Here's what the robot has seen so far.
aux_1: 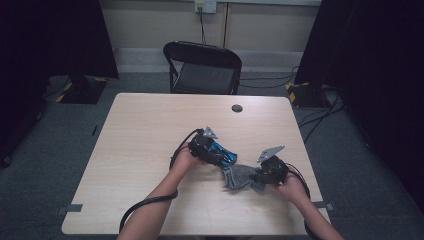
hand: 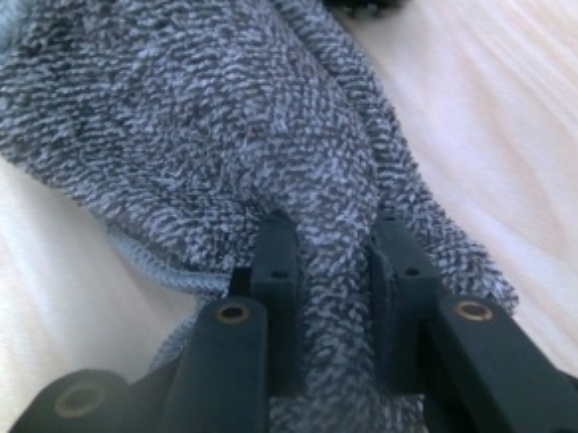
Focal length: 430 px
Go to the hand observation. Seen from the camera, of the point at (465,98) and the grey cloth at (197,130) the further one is the point at (465,98).
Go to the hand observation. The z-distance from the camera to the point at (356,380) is 3 inches.
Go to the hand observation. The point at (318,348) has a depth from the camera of 3 inches.
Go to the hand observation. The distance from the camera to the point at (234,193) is 4 inches.
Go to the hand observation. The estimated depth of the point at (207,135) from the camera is 4 inches.
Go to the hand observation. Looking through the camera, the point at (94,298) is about 5 inches away.
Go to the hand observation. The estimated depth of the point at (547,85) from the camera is 5 inches.
